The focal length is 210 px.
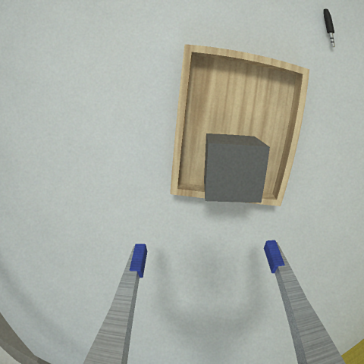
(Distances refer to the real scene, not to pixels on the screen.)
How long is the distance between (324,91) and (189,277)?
0.782 ft

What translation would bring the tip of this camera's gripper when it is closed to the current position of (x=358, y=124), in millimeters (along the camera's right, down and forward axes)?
(151, -103, 3)

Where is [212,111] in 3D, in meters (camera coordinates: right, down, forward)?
(0.023, -0.054, 0.155)

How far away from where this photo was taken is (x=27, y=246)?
239 mm

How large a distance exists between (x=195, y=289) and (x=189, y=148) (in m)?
0.17

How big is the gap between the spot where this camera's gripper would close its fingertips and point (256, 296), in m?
0.16

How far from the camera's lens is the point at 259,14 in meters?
0.12

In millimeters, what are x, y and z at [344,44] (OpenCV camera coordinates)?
(146, -125, 119)

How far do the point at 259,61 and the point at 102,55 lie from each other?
12.5 centimetres

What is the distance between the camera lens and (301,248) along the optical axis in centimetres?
20.2

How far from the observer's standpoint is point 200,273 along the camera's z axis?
22.3 centimetres

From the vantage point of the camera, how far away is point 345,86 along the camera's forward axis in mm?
134

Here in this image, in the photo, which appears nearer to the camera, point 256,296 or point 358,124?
point 358,124

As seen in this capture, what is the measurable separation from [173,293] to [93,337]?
0.27m

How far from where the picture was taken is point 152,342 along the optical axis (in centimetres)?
30.9

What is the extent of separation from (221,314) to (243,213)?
0.17m

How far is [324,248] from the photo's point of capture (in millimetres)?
200

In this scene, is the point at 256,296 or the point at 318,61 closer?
the point at 318,61

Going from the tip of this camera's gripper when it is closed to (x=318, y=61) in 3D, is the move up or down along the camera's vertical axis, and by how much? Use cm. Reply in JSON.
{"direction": "up", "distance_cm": 14.9}

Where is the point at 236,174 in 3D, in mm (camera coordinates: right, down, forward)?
(35, -5, 131)

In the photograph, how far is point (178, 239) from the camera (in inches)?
8.11

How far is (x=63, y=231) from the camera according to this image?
21.8 cm

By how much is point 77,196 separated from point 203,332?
0.28 meters
